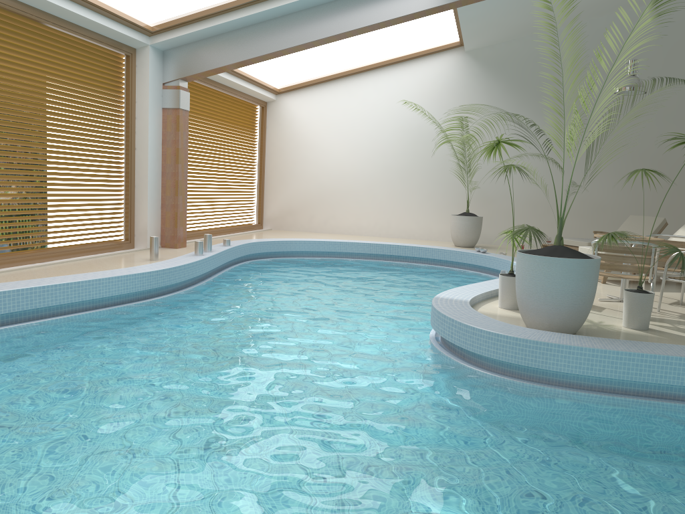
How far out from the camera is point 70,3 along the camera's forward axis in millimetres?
7155

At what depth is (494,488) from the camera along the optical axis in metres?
2.78

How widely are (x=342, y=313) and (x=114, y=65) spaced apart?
5.34 m

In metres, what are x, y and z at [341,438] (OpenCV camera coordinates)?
(-0.01, 0.99, 3.25)

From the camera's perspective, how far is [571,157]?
12.5 meters

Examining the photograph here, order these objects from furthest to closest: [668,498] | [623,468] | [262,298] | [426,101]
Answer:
[426,101] → [262,298] → [623,468] → [668,498]

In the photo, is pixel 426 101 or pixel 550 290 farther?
pixel 426 101

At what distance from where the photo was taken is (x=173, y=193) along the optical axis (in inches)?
369

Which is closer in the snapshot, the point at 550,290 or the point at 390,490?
the point at 390,490

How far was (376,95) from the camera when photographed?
13.4 m

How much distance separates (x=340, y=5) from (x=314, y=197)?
599cm

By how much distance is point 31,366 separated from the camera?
4195 millimetres

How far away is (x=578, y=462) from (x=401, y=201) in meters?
10.7

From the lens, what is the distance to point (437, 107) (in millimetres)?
13084

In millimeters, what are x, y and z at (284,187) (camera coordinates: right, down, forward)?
(-1379, -1651, 14142)

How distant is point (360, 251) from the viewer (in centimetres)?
1133

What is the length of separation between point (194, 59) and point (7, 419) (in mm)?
7005

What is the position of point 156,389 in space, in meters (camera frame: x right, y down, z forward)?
(-1.21, 0.86, 3.85)

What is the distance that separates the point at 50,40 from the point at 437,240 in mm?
8607

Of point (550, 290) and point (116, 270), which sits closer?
point (550, 290)

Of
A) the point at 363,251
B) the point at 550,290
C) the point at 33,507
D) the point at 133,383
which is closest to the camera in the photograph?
the point at 33,507

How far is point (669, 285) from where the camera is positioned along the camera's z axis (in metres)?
8.05

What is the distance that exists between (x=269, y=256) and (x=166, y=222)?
2.11m
